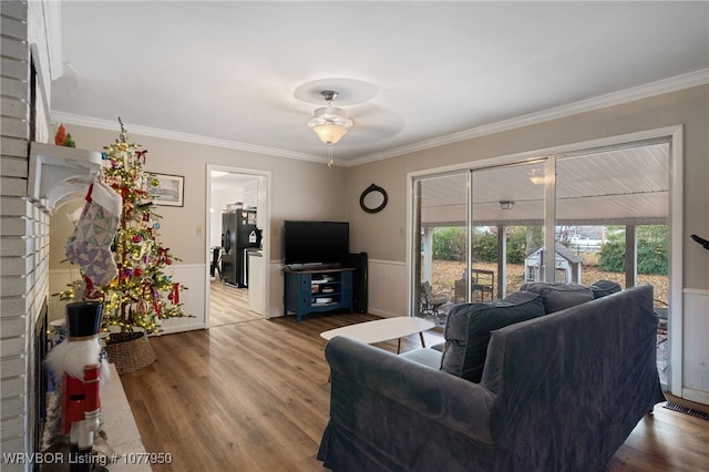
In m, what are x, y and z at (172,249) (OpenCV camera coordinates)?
(-2.21, 0.17, 4.34)

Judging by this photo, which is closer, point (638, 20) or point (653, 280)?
point (638, 20)

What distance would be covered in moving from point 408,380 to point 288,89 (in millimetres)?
2487

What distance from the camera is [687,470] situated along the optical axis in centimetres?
191

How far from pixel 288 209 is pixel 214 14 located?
348 centimetres

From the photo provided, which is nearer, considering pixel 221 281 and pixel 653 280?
pixel 653 280

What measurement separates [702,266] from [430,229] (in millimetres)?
2684

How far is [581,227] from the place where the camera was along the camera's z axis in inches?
133

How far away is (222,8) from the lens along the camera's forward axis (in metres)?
1.95

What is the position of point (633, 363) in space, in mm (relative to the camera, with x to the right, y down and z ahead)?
(1660, 762, 2131)

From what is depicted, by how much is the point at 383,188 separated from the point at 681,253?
11.3 feet

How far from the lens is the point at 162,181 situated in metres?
4.27

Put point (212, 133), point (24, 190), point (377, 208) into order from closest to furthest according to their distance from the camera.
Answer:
point (24, 190) → point (212, 133) → point (377, 208)

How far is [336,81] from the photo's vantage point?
9.23ft

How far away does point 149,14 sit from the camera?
2.02 meters

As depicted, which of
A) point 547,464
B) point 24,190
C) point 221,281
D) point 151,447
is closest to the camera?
point 24,190

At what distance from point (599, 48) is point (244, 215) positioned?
22.9 feet

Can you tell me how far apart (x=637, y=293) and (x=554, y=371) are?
46.6 inches

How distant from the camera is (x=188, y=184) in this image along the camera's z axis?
445 centimetres

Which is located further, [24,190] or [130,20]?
[130,20]

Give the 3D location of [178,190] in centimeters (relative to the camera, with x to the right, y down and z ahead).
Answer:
(-215, -56, 438)

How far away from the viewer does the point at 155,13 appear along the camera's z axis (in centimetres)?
201

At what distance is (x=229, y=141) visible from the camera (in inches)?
185
